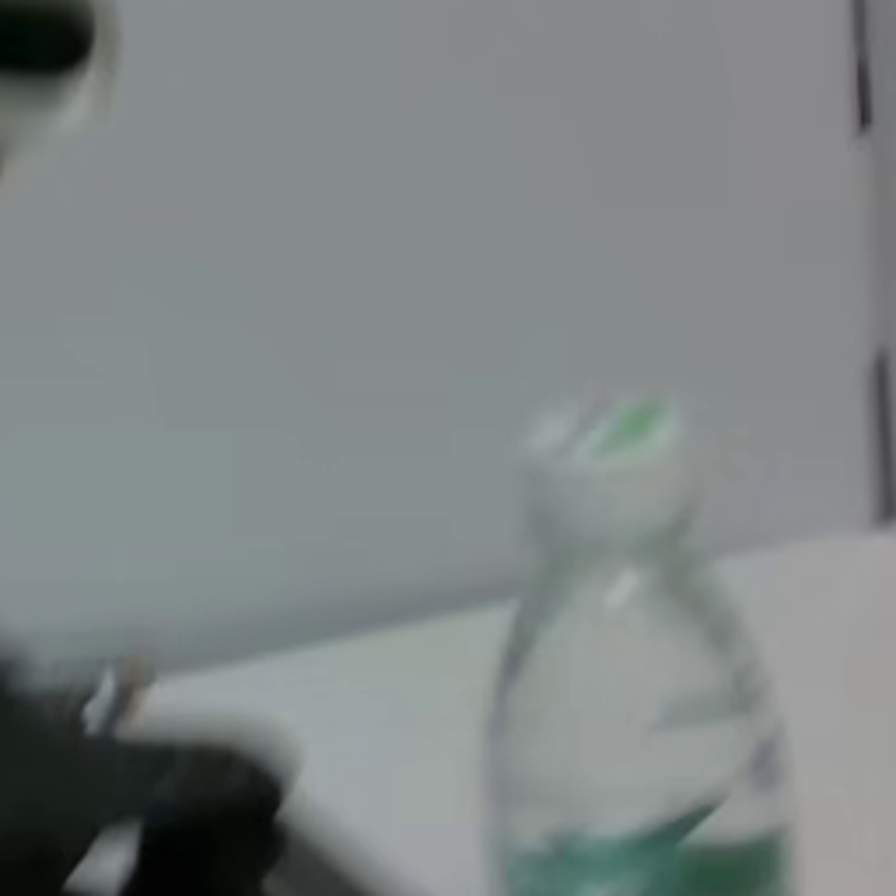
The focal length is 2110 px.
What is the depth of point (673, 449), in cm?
41.5
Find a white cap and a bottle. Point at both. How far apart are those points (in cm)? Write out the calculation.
White cap: pixel (610, 460), depth ≈ 41.2 cm
Bottle: pixel (631, 726), depth ≈ 41.8 cm
Gap across the image ≈ 5.3 cm
Depth gap = 41.8 - 41.2 = 0.6 cm
Total distance = sqrt(gap across the image^2 + depth gap^2) = sqrt(5.3^2 + 0.6^2) = 5.3 cm
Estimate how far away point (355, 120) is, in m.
0.80
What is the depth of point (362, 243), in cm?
81.1
